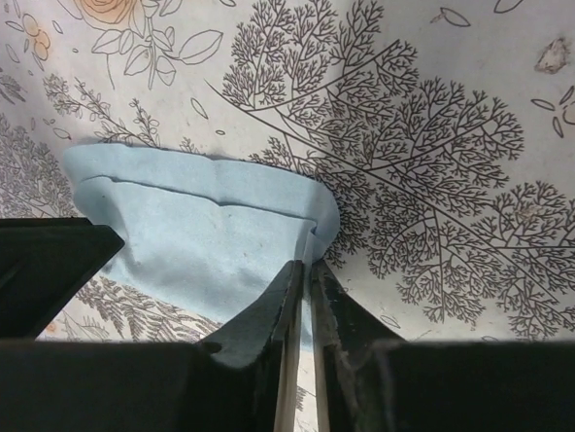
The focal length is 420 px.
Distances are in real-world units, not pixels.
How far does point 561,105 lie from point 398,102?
0.038 meters

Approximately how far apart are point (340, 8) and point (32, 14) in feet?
0.442

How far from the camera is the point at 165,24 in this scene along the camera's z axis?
0.140 meters

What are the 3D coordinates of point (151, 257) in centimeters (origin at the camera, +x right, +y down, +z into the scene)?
(-6.3, 1.9, 19.6)

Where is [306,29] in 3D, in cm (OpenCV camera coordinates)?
(0.5, -5.2, 11.6)

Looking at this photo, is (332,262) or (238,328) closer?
(238,328)

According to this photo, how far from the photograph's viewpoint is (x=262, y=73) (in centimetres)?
12.9

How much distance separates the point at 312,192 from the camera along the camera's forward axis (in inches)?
5.44

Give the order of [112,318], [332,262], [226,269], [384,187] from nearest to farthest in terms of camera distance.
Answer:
[384,187]
[332,262]
[226,269]
[112,318]

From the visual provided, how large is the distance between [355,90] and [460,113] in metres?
0.029

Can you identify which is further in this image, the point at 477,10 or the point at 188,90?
the point at 188,90

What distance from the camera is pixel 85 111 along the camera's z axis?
7.11 inches

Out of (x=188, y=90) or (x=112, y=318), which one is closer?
(x=188, y=90)

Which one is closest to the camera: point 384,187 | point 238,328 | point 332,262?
point 238,328

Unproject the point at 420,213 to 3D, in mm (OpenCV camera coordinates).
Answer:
(39, -1, 122)

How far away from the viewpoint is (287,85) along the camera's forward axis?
127mm

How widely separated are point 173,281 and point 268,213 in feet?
0.229

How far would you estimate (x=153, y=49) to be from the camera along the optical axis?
147mm

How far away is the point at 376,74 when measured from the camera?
11.2cm

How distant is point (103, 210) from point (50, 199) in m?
0.047

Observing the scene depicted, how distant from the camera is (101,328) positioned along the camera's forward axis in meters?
0.262

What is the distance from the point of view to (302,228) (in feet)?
0.478
